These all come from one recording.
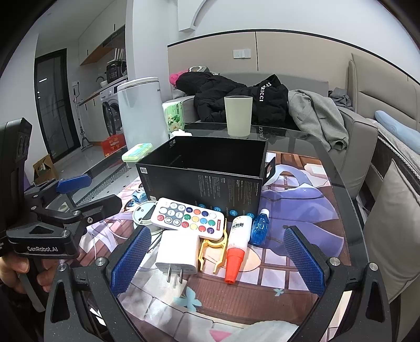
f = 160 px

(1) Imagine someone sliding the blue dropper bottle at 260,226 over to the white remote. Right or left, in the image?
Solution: left
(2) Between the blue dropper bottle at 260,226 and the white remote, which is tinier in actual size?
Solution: blue dropper bottle
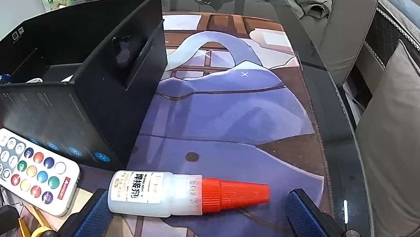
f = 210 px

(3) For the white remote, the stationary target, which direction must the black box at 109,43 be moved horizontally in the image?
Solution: left
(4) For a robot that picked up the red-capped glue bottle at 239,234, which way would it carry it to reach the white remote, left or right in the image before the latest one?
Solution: left
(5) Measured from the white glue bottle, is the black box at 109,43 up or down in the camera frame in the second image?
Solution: up
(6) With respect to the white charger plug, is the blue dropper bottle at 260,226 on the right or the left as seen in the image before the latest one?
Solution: right
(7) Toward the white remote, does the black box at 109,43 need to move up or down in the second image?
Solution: down
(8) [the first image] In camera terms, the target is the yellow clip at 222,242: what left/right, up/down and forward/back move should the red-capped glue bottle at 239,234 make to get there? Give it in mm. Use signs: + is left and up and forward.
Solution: +19, -13, +7
